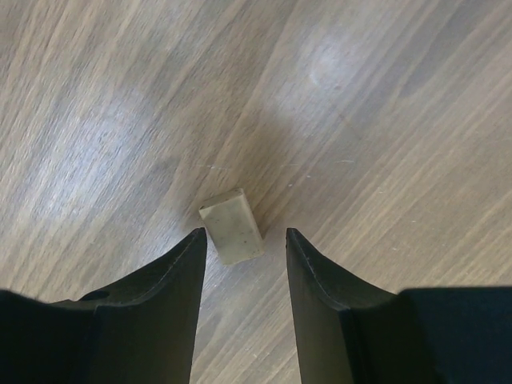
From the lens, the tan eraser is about six inches away.
